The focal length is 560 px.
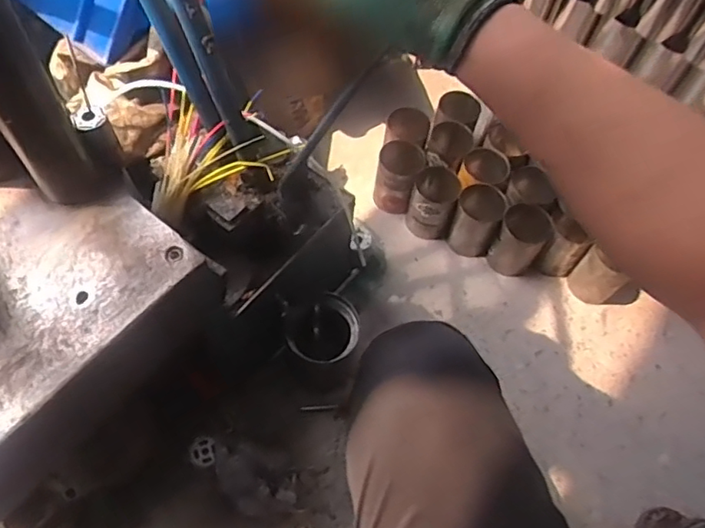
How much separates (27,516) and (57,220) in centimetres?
49.3

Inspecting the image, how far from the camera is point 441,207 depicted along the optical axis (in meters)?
1.069

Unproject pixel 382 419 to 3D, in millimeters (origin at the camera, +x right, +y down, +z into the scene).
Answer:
(27, 142, 512)

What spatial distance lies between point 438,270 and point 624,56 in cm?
82.0

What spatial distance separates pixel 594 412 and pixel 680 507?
19.4 cm

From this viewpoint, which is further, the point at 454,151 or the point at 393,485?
the point at 454,151

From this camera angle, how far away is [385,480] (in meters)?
0.524

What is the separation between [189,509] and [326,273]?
46.8 cm

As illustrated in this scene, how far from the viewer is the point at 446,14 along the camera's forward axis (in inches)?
13.04

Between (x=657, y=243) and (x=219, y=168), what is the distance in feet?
1.803

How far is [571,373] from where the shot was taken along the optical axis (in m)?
1.034

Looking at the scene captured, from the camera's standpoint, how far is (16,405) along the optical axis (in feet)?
1.753

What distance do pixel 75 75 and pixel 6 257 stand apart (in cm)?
33.8

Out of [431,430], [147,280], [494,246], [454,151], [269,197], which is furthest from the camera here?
[454,151]

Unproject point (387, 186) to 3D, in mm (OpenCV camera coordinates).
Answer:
(72, -160, 1158)

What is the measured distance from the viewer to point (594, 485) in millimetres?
953

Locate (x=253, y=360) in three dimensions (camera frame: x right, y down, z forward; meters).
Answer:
(-0.169, 0.166, 0.960)

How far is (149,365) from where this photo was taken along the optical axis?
2.989ft

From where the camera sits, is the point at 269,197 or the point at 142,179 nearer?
the point at 269,197

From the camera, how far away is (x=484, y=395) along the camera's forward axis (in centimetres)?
52.8

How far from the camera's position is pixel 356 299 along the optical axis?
3.748ft

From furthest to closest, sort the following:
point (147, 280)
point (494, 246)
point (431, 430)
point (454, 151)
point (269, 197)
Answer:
point (454, 151) > point (494, 246) > point (269, 197) > point (147, 280) > point (431, 430)

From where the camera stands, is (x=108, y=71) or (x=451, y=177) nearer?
(x=108, y=71)
